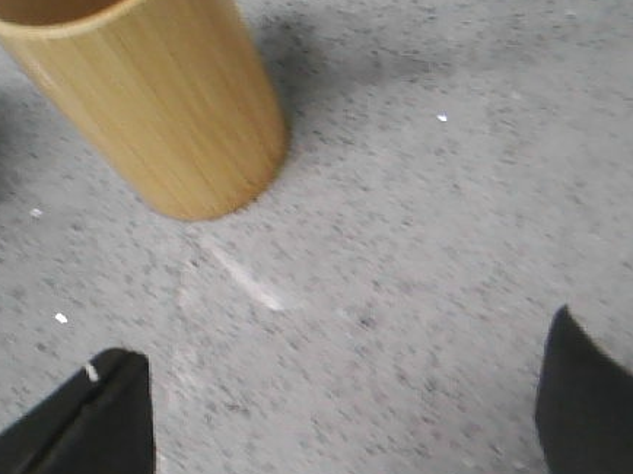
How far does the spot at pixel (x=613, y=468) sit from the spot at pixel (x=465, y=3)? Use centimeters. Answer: 30.5
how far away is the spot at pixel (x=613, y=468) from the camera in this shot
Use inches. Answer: 3.5
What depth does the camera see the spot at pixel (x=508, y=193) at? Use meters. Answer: 0.308
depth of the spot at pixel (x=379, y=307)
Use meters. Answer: 0.299
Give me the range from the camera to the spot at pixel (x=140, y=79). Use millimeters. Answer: 240
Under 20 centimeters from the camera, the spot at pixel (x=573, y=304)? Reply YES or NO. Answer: NO
